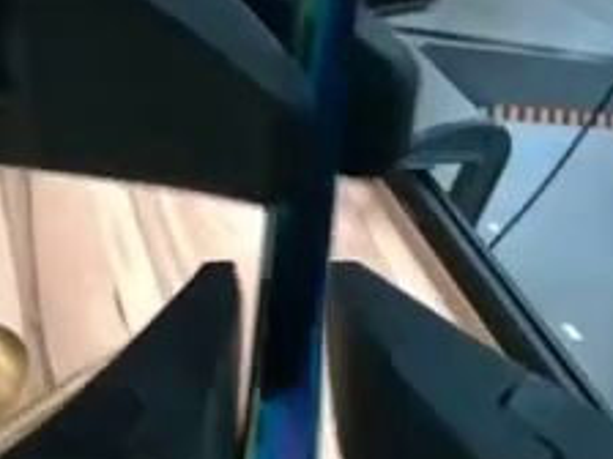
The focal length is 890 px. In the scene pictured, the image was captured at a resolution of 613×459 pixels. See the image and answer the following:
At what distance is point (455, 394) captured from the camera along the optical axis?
0.245ft

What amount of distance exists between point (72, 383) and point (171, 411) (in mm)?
316

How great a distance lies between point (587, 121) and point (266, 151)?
2925mm

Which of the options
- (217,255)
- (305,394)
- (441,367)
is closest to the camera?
(441,367)

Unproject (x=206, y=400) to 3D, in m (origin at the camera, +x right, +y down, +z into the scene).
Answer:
(-0.008, 0.013, 0.070)

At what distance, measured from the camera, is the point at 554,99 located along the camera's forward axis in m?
2.92

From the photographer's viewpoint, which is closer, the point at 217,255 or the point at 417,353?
the point at 417,353

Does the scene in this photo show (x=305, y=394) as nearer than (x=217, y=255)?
Yes

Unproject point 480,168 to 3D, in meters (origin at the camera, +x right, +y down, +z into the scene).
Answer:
(0.114, -0.042, 0.608)

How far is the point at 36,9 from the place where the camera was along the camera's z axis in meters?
0.09

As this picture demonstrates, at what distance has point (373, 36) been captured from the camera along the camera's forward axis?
8.6 cm

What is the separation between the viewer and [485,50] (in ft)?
10.10

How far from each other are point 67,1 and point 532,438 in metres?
0.06

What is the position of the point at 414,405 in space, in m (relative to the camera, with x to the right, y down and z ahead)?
(0.009, 0.015, 0.078)

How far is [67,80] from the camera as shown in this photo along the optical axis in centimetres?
9.2

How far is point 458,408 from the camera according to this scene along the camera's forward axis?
2.86 inches

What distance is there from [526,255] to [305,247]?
210.3cm

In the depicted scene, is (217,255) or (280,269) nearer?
(280,269)

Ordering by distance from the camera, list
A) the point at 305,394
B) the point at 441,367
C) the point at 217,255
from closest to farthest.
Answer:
the point at 441,367
the point at 305,394
the point at 217,255

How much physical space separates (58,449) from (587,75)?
334.5 centimetres

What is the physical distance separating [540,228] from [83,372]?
78.65 inches

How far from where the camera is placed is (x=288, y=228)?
90mm

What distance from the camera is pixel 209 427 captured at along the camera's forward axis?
2.68 inches
